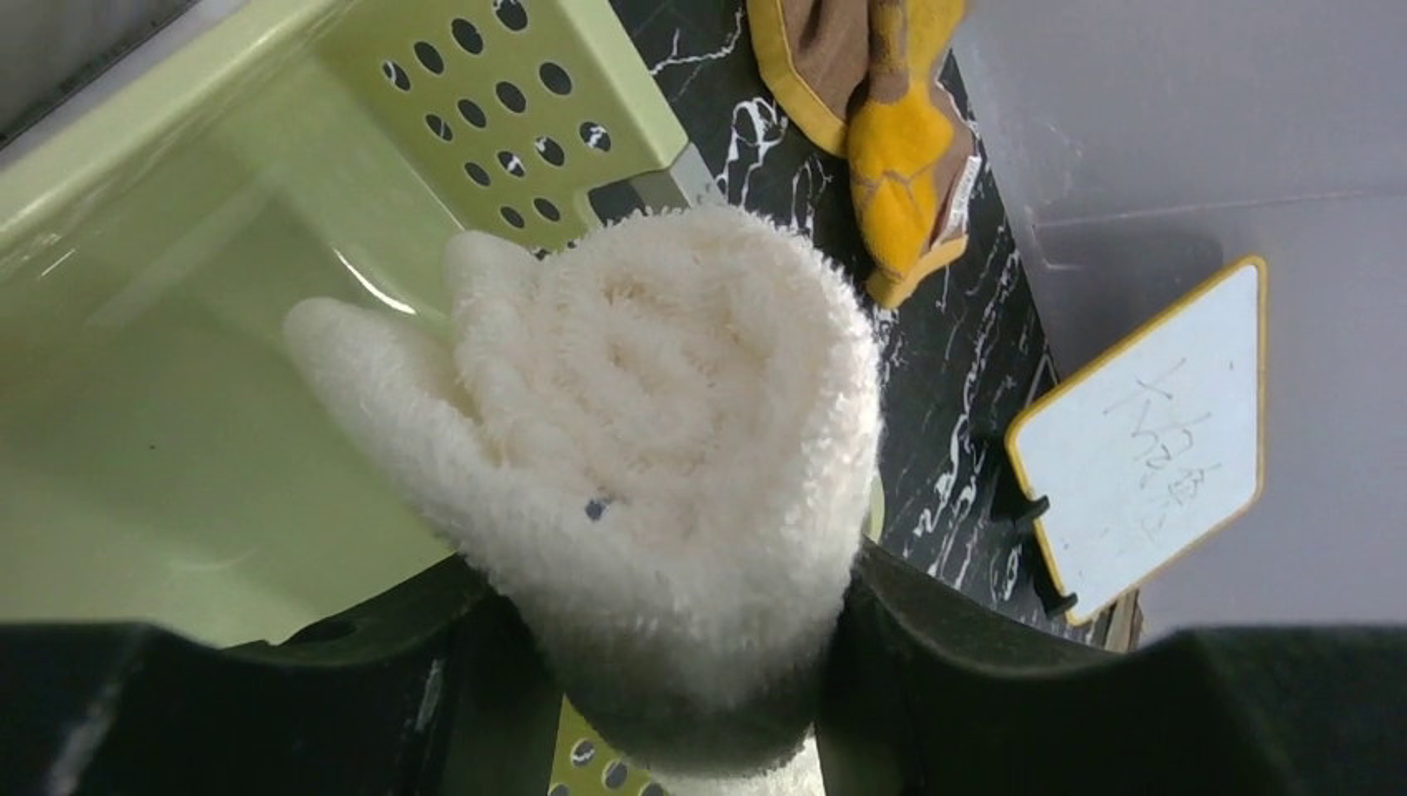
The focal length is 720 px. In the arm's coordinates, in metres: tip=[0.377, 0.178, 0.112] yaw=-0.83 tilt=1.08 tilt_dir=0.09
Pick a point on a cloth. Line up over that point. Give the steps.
Cloth: pixel (851, 53)
Spot straight below the gripper: (448, 447)
Error right in the image ≈ 0.176 m
Error up in the image ≈ 0.153 m
Image right, in the arm's axes = (cos(yaw), sin(yaw)) = (cos(-0.83), sin(-0.83)) = (0.675, -0.738)
Image up, in the arm's axes = (-sin(yaw), cos(yaw)) = (0.738, 0.675)
Move = error right · image right + error up · image up = 0.176 · (0.675, -0.738) + 0.153 · (0.738, 0.675) = (0.232, -0.027) m
Goal = tip + move = (0.377, 0.178) + (0.232, -0.027) = (0.609, 0.151) m
Length of the move = √(0.232² + (-0.027)²) = 0.234 m
Lined up before the move (within 0.02 m)? 0.234 ≥ 0.02, so no
